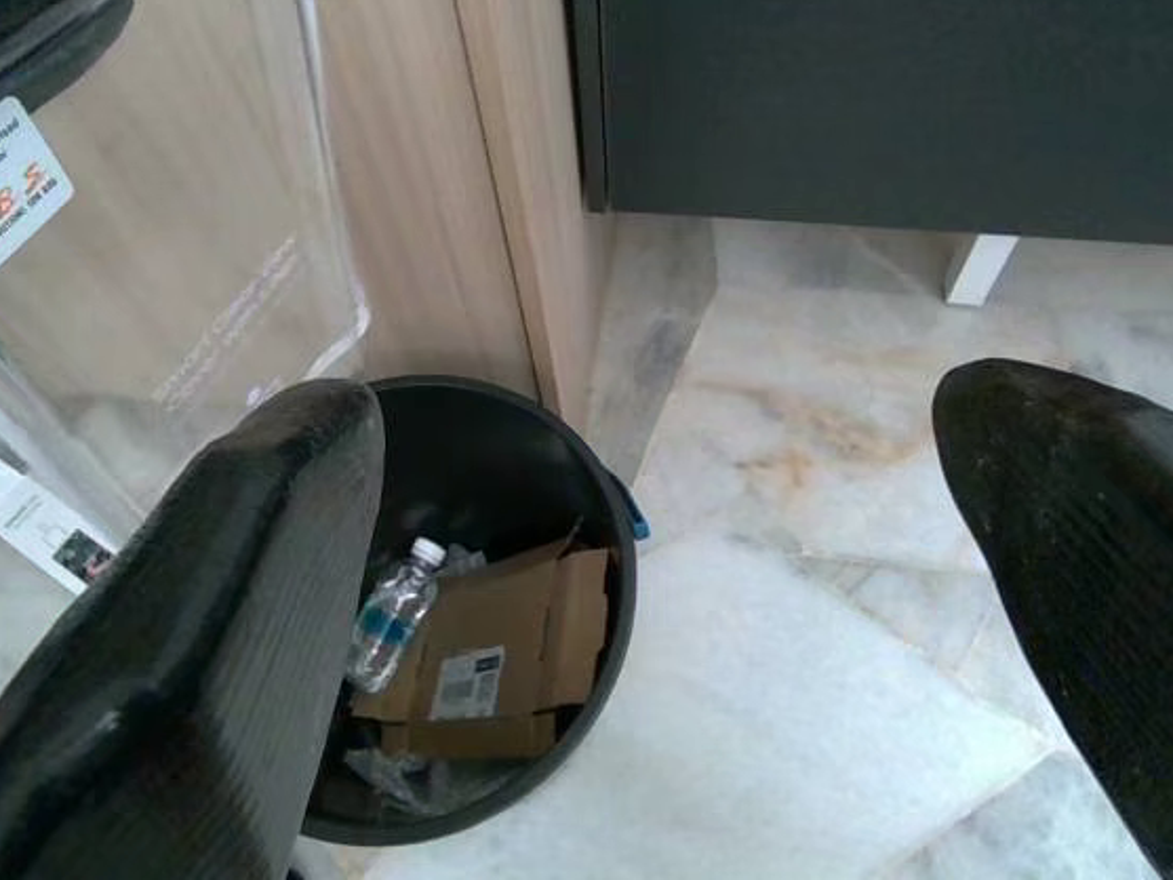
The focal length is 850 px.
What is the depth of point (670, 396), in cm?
87.9
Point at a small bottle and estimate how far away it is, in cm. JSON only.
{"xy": [396, 609], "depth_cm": 72.4}
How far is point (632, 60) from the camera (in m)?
0.588
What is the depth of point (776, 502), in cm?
80.8
